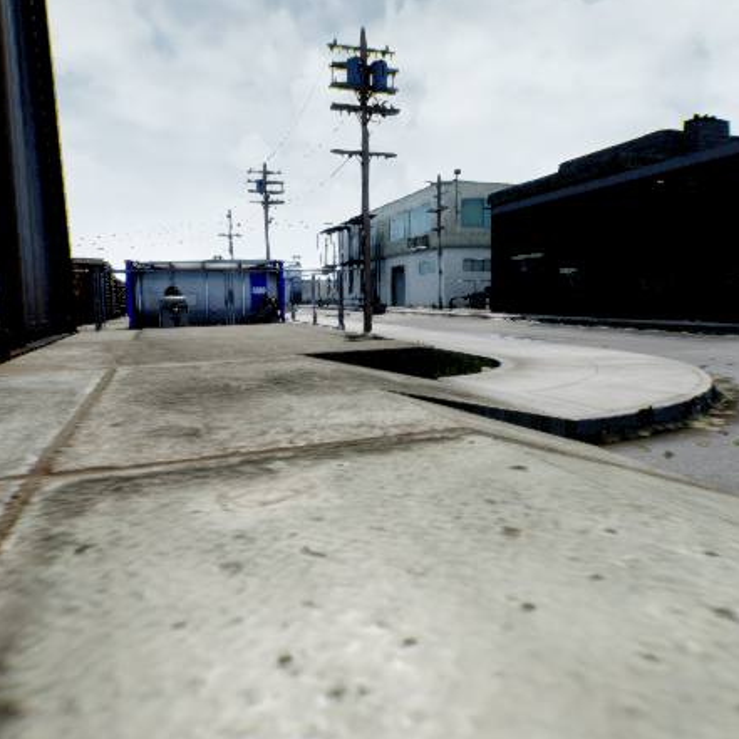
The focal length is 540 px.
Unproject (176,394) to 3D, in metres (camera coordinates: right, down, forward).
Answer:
(-1.63, 0.20, 4.46)

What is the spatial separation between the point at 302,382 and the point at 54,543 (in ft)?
10.7

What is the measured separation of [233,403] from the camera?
407 centimetres

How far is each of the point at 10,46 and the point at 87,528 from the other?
1130cm

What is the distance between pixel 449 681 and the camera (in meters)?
1.16

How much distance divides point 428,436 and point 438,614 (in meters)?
1.69

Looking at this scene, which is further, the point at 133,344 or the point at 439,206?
the point at 439,206

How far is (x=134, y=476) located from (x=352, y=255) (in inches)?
2090

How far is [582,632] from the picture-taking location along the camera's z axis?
133 centimetres

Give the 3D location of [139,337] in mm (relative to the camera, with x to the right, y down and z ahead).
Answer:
(-4896, -700, 11126)

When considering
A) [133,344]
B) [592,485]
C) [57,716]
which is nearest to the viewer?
[57,716]

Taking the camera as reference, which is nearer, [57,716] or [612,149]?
[57,716]

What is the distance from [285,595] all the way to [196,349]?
737 cm

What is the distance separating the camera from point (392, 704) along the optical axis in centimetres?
110

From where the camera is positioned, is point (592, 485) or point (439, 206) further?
point (439, 206)

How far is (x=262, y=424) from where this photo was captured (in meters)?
3.38

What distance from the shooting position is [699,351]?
12973 millimetres

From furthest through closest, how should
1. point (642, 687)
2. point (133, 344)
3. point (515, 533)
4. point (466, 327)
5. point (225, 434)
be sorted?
point (466, 327), point (133, 344), point (225, 434), point (515, 533), point (642, 687)

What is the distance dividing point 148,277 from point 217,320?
3.56 metres

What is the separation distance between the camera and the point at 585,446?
4.81 meters

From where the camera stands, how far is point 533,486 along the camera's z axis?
7.46 ft

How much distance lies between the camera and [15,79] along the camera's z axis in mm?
9483

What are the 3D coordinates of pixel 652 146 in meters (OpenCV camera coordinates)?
(13.48, -10.74, 25.80)
